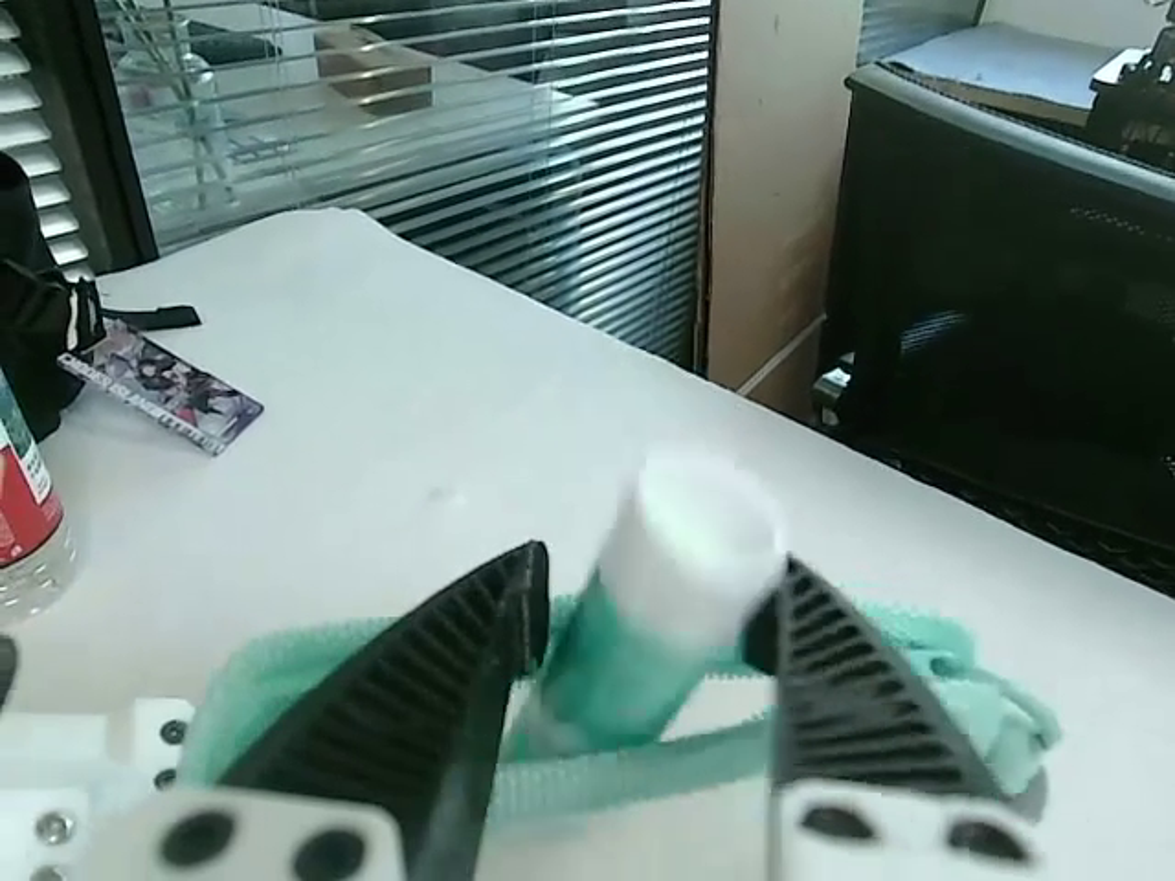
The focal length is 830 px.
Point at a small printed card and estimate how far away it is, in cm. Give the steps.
Location: (133, 368)
Endpoints: (94, 346), (242, 431)
Size in the image = sqrt((242 - 94)**2 + (431 - 346)**2) = 171 px
True size ~ 9.3 cm
Depth = focal length * true size / size in the image = 830 * 9.3 / 171 = 45.1 cm
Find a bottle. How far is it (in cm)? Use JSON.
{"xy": [39, 560], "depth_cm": 36.1}
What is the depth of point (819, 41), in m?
1.184
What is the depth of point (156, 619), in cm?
37.9
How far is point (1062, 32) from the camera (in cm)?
159.6
